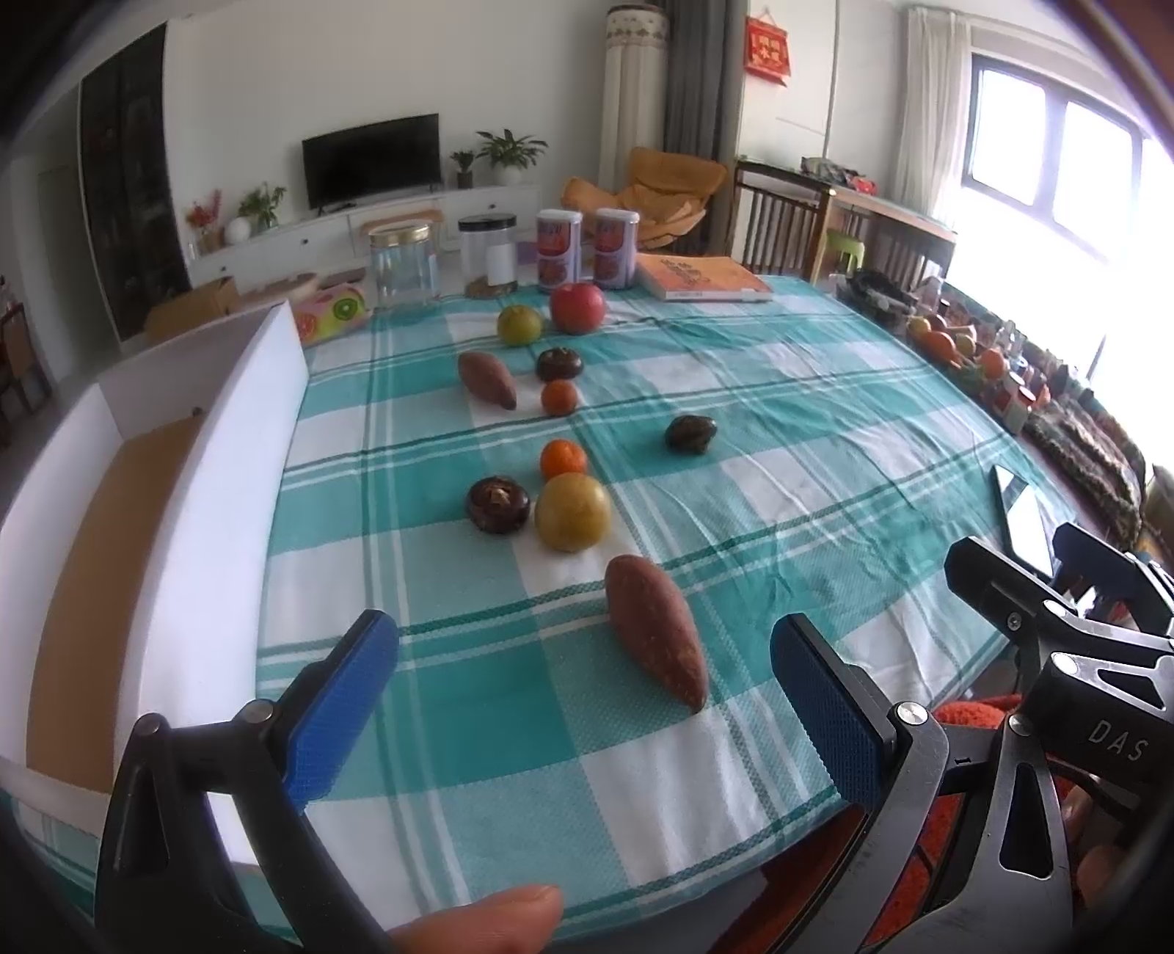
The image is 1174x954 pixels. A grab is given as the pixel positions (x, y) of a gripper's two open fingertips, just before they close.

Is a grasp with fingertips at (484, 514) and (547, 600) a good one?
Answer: No

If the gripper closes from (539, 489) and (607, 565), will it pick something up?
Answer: Yes

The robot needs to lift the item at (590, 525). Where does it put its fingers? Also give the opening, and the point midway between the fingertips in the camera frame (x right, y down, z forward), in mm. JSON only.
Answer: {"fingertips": [[520, 557], [619, 497]], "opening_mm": 82, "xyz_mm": [-6, 25, 290]}

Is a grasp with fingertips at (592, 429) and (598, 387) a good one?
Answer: No

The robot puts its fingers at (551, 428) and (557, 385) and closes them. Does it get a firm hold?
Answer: Yes

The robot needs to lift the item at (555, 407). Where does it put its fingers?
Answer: [[535, 404], [583, 405]]

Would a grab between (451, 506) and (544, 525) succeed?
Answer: No

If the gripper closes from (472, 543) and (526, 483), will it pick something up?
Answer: Yes

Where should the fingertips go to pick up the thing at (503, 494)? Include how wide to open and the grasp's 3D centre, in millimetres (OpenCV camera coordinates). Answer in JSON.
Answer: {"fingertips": [[458, 545], [536, 480]], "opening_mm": 78, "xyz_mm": [-56, 17, 304]}

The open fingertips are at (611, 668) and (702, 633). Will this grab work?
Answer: Yes

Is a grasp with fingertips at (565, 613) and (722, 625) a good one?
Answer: Yes

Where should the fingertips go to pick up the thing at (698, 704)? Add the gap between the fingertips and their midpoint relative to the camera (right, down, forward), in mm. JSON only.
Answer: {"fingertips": [[605, 658], [696, 620]], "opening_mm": 58, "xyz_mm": [39, 84, 236]}

